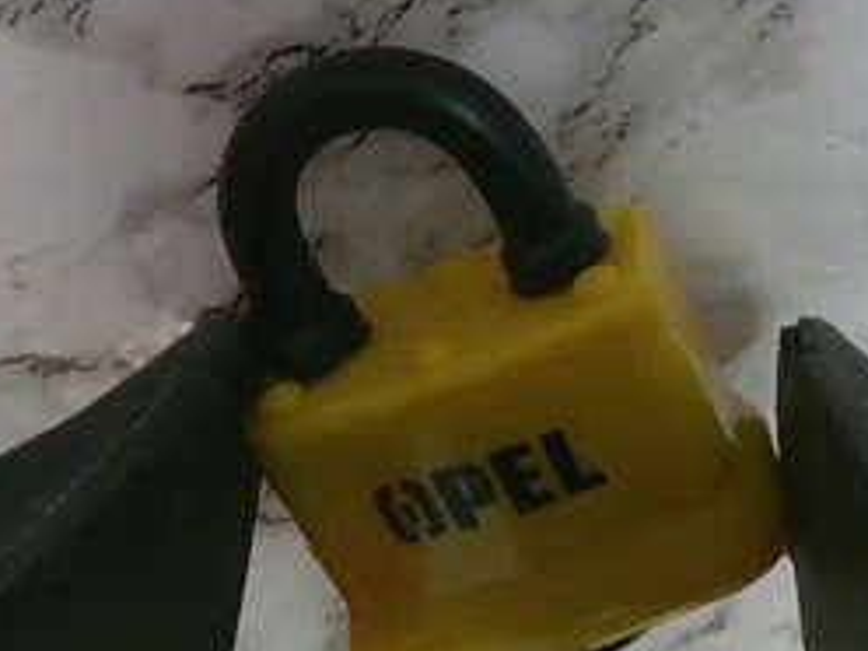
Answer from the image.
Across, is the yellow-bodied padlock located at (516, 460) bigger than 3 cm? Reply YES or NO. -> YES.
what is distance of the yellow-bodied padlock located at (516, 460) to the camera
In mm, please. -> It's roughly 133 mm from the lens.
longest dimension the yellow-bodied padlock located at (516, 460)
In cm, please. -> Around 6.4 cm, longest side.
